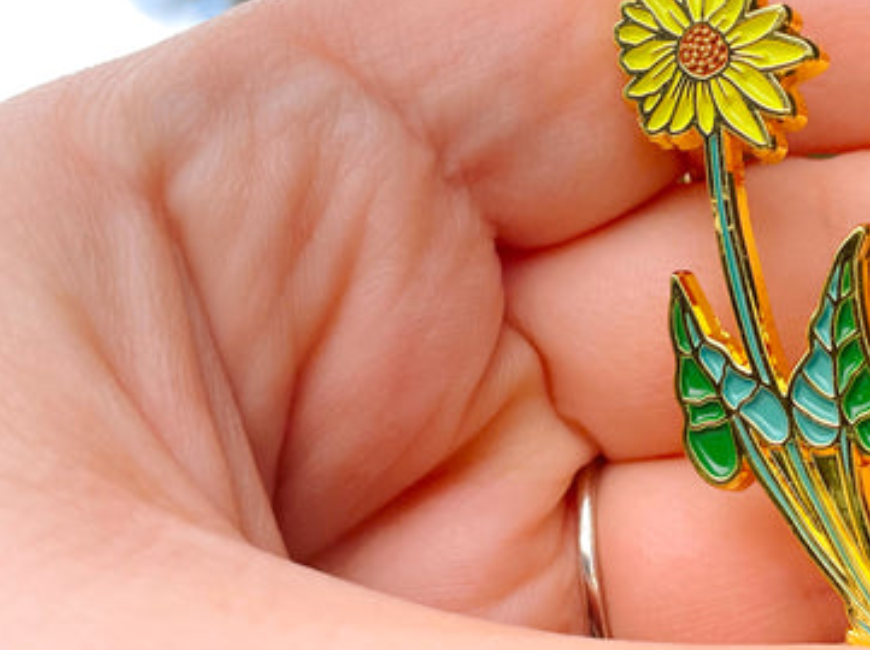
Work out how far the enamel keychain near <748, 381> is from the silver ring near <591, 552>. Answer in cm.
2.1 centimeters
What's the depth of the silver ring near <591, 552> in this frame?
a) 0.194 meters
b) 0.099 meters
a
